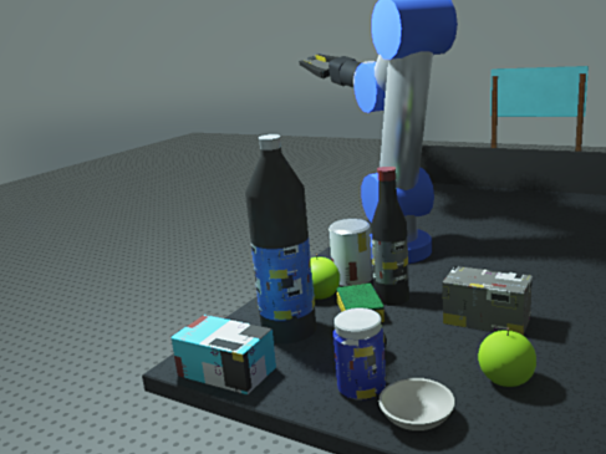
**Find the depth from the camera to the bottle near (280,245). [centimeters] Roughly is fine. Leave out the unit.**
86

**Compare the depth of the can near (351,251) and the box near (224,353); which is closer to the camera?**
box

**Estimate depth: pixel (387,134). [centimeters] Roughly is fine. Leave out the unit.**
109

